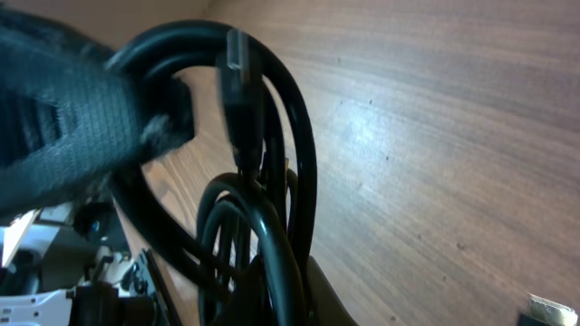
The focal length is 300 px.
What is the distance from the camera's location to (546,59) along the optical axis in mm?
290

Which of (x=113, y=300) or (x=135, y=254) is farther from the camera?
(x=135, y=254)

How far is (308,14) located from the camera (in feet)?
1.80

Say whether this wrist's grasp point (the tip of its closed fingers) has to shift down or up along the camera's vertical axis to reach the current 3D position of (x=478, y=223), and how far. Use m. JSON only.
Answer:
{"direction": "down", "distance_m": 0.024}

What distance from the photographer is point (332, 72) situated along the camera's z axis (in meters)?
0.47

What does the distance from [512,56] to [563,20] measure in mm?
50

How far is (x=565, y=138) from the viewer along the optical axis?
0.862 ft

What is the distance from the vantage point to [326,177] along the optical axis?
0.41 m

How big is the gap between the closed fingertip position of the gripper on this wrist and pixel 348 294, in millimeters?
278

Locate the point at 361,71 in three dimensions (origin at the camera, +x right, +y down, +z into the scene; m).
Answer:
(0.109, -0.134, 0.429)

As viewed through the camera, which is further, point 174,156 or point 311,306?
point 174,156

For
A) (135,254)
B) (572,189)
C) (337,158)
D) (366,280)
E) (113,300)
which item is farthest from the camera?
(135,254)

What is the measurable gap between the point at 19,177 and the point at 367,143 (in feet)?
1.19

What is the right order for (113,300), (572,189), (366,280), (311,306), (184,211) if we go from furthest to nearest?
(184,211), (113,300), (366,280), (572,189), (311,306)

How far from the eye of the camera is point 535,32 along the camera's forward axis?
30.5 cm

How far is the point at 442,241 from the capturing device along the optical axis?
0.969 feet

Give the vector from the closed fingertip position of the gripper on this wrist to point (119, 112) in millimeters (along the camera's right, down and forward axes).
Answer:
(-35, -45, -34)

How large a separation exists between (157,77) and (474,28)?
398 mm

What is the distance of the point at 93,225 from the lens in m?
2.03

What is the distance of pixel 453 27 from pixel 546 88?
132 millimetres

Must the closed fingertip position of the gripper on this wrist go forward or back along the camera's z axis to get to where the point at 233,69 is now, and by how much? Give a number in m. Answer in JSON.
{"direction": "back", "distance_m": 0.025}

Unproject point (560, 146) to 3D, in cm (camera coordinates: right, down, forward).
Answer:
(24.7, -1.5, 26.3)

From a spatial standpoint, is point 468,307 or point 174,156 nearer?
point 468,307

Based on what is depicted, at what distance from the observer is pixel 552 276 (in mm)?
239

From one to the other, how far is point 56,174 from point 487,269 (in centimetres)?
32.4

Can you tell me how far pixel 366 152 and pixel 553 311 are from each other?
227 mm

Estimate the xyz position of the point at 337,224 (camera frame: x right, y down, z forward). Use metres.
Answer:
(0.064, 0.079, 0.374)
